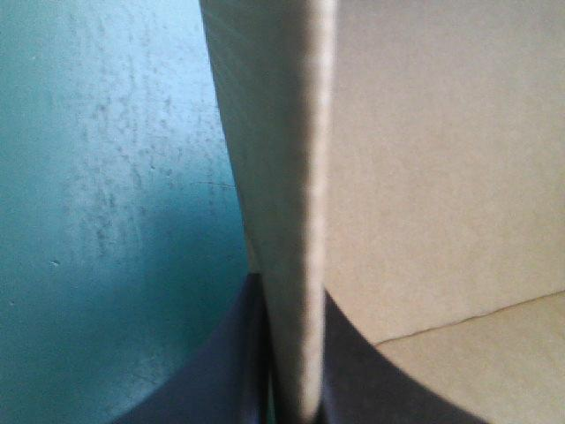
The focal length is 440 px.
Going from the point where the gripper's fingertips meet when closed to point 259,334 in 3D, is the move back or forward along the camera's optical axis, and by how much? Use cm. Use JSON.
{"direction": "back", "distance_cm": 3.3}

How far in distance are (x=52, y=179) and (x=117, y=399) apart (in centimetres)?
13.1

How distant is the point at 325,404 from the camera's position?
62mm

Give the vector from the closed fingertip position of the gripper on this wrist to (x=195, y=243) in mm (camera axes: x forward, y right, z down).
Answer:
(158, -55, 2)

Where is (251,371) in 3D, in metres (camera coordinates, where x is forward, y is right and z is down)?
(0.073, -0.005, 0.030)

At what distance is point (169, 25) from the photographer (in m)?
0.298

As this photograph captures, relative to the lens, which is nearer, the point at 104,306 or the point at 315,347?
the point at 315,347

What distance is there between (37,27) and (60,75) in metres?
0.032

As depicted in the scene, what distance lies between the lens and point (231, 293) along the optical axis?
28.0 centimetres

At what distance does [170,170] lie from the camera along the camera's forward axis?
28.1 centimetres

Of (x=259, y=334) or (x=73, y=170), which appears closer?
(x=259, y=334)

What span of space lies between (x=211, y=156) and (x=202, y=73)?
2.31 inches

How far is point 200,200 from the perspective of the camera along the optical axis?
0.284 meters

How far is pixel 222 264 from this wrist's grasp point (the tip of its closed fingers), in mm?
167

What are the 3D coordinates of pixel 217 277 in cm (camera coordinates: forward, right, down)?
(27.9, -3.9, 5.6)

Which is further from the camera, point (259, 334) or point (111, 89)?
point (111, 89)

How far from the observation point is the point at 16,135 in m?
0.253

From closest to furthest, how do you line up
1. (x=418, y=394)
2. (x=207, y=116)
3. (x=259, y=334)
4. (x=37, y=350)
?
(x=418, y=394) → (x=259, y=334) → (x=37, y=350) → (x=207, y=116)

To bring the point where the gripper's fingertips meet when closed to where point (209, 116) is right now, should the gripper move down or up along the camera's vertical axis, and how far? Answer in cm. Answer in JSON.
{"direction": "up", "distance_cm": 8.2}

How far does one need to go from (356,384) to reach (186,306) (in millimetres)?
217

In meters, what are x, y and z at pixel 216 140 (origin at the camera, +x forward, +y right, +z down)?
(0.295, -0.042, -0.034)

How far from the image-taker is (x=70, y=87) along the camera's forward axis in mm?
268

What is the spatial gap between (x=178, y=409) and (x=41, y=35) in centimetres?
27.3

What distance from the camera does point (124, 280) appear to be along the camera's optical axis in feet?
0.853

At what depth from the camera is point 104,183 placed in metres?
0.265

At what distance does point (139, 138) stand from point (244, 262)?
10.5 cm

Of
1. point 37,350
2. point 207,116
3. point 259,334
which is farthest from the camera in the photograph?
point 207,116
